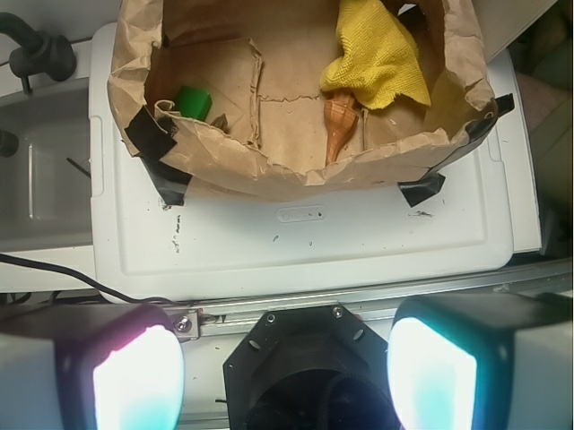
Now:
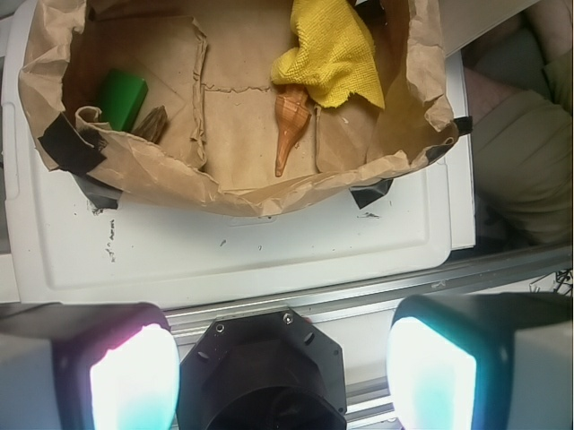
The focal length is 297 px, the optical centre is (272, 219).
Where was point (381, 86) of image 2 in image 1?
[426, 85]
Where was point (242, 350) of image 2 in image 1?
[291, 340]
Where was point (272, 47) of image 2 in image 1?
[320, 59]
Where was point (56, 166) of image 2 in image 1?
[137, 152]
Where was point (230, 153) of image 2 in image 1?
[282, 155]
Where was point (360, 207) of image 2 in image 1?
[412, 205]
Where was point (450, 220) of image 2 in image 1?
[511, 220]
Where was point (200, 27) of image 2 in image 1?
[256, 46]
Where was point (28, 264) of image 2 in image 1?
[106, 253]
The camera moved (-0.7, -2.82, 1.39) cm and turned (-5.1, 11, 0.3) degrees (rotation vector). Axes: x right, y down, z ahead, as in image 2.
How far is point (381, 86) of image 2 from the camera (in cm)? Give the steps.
Same point in image 1: (426, 85)
Lens distortion: too large to triangulate
Estimated depth ≈ 24.5 cm
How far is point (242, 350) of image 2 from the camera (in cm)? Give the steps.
Same point in image 1: (291, 340)
Lens distortion: small
With the camera's turn undone = (291, 340) rotated by (5.1, -11, -0.3) degrees = (235, 311)
Parallax in y = 311 − 350 = -39 px
Pixels from centre = 311 − 219 = 92 px
Depth = (focal length × move down − pixels from centre × move ahead) / parallax = (297 × (-2.82) − 92 × 1.39) / (-39) = (-837.54 − 127.88) / (-39) = -965.42 / (-39) = 24.8 cm
